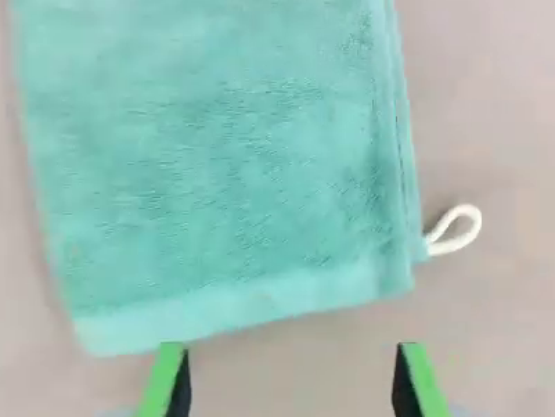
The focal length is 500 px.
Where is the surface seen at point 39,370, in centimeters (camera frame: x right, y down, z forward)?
(-11.8, 7.9, 22.0)

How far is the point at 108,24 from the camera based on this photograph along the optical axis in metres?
0.203

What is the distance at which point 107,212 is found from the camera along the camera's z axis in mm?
216

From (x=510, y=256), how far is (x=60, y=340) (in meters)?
0.243

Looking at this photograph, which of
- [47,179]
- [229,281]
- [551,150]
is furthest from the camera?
[551,150]

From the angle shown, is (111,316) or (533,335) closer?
(111,316)

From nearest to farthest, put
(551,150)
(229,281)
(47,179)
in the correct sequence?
(47,179) < (229,281) < (551,150)

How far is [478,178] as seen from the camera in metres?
0.250

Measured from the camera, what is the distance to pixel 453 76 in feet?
0.784

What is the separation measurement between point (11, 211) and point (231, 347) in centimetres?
12.4

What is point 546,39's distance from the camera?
9.73 inches

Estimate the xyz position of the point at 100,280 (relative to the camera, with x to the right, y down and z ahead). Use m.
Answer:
(-0.082, 0.032, 0.220)

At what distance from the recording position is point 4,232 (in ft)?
0.682

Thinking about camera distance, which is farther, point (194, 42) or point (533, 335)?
point (533, 335)

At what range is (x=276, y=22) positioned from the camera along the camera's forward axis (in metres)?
0.217

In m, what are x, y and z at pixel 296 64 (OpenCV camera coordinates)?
(0.009, -0.066, 0.222)

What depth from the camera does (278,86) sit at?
0.222 m

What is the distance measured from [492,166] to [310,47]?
0.377ft

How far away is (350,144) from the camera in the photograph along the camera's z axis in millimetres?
233

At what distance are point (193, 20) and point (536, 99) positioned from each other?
0.613 feet

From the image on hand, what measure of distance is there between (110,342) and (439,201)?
0.581 feet

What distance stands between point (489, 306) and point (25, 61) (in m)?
0.270
